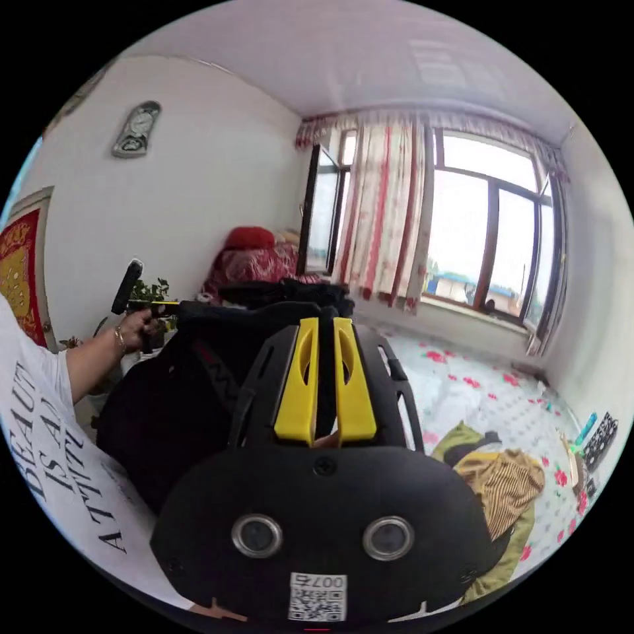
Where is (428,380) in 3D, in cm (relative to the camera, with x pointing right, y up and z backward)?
(69.6, -35.5, -102.3)

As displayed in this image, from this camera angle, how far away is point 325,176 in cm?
183.4

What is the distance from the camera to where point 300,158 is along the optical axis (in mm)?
1864

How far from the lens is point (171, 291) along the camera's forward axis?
1.318 meters

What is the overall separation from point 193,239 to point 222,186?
1.927 feet

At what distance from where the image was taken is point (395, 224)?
156.8 centimetres

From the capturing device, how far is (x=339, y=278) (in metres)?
2.016

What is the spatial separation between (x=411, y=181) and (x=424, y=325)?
1431 mm

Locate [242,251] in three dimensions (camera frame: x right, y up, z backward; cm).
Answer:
(-67.4, 64.1, -149.1)

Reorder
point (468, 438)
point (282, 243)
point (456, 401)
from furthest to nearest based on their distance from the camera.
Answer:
point (282, 243) → point (456, 401) → point (468, 438)

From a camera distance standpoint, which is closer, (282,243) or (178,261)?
(178,261)

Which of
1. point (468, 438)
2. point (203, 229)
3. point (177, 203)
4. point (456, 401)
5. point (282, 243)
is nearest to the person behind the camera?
point (468, 438)

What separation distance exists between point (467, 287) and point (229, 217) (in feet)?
8.262

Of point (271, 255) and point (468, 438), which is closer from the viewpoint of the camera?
point (468, 438)

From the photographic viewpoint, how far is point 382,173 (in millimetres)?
1482

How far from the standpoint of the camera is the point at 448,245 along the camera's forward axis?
1.516 m

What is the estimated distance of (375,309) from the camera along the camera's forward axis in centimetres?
189.7

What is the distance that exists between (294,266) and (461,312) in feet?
5.614

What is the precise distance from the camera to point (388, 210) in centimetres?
157.3

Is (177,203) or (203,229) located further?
(203,229)

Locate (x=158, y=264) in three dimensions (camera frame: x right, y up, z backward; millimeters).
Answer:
(-1335, 494, -1158)

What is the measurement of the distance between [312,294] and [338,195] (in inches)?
77.39

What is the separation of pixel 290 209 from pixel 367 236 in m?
1.064
